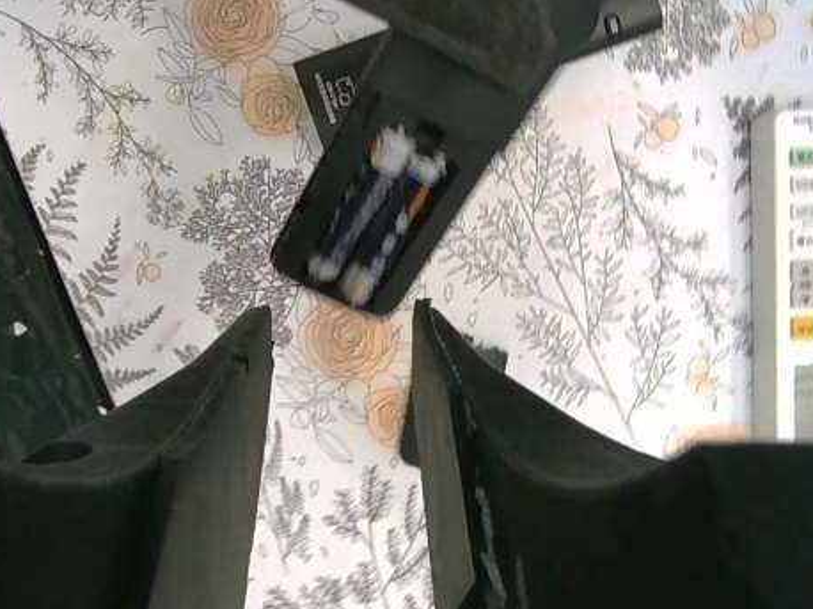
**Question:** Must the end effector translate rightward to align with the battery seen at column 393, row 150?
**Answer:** yes

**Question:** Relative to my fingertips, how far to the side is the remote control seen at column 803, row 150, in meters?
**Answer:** 0.183 m to the right, more or less.

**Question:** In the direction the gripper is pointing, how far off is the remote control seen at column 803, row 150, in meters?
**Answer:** I'd say 0.124 m.

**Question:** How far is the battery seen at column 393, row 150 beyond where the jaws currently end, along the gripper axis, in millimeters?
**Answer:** Approximately 40 mm.

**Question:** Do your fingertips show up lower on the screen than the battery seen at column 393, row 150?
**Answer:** Yes.

